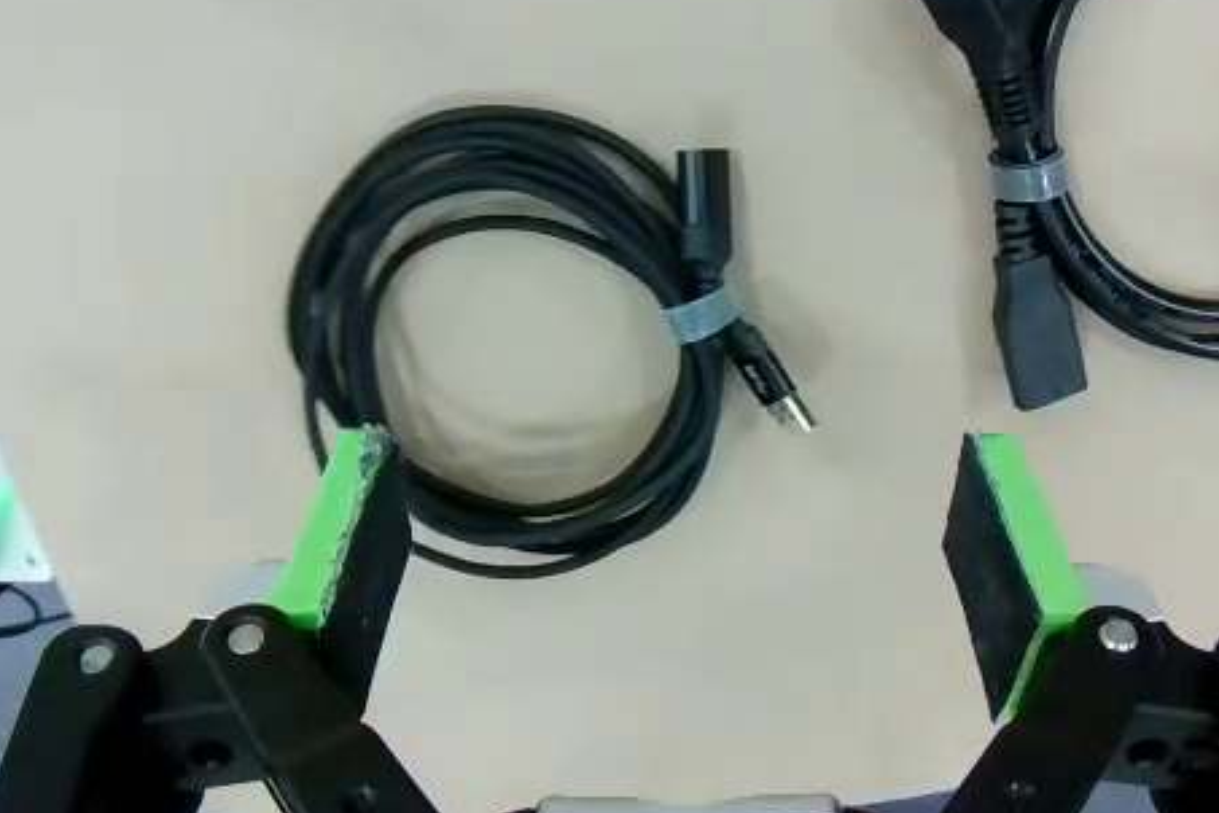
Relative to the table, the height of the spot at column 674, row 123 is 0 inches.
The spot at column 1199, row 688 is 8 inches above the table.
